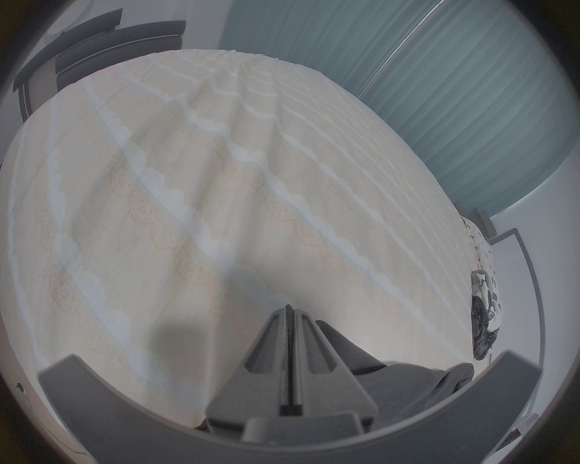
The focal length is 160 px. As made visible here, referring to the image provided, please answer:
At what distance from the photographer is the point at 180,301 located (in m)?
0.070

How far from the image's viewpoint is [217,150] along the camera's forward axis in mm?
120

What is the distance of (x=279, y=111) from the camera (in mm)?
193

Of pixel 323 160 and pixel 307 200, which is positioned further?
pixel 323 160

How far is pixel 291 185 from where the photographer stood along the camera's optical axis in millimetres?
142

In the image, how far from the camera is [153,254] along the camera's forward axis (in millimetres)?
73

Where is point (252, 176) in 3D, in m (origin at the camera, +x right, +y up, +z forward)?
(-0.031, 0.046, 0.124)

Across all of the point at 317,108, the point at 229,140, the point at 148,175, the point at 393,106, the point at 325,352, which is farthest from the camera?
the point at 393,106

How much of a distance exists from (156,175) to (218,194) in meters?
0.052

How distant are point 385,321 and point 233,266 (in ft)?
0.484

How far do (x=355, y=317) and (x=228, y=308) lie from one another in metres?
0.098

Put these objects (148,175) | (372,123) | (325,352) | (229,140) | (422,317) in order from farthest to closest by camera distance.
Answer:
(372,123)
(422,317)
(229,140)
(148,175)
(325,352)

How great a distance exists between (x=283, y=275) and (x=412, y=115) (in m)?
1.521

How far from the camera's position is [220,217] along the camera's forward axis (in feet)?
0.332

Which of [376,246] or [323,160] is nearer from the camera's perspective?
[376,246]

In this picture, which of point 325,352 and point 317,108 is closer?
point 325,352

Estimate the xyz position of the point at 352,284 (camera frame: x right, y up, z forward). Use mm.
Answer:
(55, -45, 126)

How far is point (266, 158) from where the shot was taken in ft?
0.455

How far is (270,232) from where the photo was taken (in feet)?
0.370

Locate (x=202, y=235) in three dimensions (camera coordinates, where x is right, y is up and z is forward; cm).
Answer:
(-5.4, -0.2, 9.1)

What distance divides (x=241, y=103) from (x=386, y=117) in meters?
1.385

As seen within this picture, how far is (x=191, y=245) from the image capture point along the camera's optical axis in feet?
0.280

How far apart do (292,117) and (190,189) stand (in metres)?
0.197
